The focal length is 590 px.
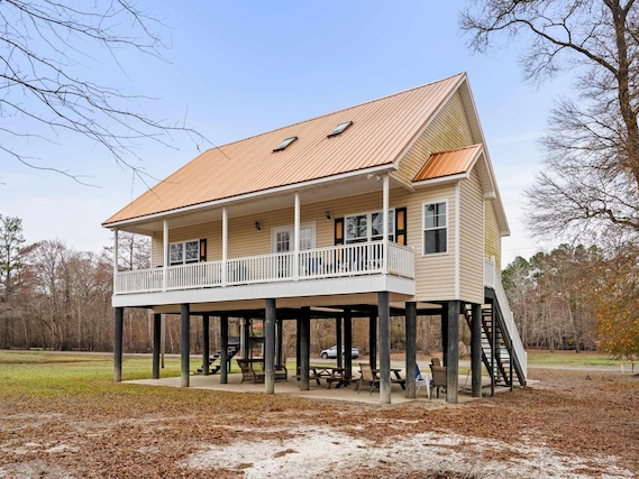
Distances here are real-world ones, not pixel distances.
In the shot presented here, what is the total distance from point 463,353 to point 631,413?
3595cm

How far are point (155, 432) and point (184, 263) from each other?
12.6 meters

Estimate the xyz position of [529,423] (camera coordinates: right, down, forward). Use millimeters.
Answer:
(4343, 3809, 12199)

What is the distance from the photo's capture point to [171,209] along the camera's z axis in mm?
19748

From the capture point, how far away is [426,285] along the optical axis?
16.0 metres

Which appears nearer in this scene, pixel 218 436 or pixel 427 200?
pixel 218 436

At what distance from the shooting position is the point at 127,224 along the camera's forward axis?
2211 centimetres

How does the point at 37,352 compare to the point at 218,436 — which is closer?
the point at 218,436

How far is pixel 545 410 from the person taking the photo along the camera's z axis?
14524mm

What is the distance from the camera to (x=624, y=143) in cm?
988

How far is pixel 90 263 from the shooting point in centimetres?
6297

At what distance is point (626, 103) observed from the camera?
10.7 m

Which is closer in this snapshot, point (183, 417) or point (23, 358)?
point (183, 417)

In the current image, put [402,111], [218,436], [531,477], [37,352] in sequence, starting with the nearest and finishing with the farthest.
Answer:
[531,477] → [218,436] → [402,111] → [37,352]

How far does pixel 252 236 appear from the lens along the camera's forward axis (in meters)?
20.4

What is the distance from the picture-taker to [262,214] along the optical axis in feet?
66.0

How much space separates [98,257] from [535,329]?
159ft

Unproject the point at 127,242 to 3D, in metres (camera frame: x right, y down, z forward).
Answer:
(-17.06, 0.30, 52.49)

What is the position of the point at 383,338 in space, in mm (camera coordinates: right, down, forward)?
(1593, 2460, 14699)

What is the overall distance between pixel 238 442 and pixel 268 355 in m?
7.59

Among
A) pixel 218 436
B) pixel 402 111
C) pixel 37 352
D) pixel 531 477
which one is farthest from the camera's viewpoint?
pixel 37 352

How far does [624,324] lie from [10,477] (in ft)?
32.5

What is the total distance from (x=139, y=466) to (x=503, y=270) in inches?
2886
